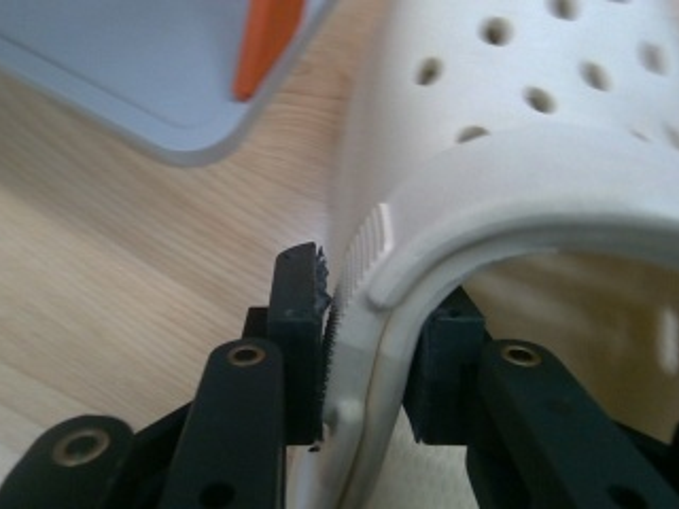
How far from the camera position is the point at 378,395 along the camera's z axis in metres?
0.08

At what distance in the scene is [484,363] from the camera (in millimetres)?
72

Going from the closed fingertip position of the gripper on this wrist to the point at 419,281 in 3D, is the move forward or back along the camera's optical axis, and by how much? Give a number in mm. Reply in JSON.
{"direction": "back", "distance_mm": 37}

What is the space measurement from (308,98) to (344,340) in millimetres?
130

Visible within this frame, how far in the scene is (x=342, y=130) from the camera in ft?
0.59

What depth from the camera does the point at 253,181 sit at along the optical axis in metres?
0.17

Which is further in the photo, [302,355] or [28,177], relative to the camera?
[28,177]

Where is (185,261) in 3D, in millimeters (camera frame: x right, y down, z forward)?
(-56, 3, 165)

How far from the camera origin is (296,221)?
0.557ft

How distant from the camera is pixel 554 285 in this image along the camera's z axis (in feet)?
0.54

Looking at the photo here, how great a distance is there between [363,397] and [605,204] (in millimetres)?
49

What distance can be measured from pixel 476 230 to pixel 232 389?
0.04 meters

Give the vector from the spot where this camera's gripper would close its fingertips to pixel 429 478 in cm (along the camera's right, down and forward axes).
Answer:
(2.6, 6.5, 3.6)

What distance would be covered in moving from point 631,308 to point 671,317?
0.01m

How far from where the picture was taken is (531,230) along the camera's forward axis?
0.07 meters

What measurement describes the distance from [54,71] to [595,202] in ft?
0.65

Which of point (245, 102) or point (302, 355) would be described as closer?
point (302, 355)

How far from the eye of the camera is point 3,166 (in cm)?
17.3

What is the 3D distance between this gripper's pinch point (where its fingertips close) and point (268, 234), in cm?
6.4

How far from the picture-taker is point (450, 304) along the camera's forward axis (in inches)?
3.19

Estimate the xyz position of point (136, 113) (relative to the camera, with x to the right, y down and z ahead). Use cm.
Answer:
(-7.7, -5.4, 17.1)

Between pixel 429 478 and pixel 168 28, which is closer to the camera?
pixel 429 478

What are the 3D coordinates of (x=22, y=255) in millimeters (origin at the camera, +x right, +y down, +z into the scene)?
(-118, 0, 164)

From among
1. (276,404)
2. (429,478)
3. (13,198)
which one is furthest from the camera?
(13,198)

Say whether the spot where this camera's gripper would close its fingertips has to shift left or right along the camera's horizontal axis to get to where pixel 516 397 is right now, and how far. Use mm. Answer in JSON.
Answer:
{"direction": "right", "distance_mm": 21}

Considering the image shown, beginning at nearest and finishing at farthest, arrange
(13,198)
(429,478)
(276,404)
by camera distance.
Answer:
1. (276,404)
2. (429,478)
3. (13,198)

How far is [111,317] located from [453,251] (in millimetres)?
133
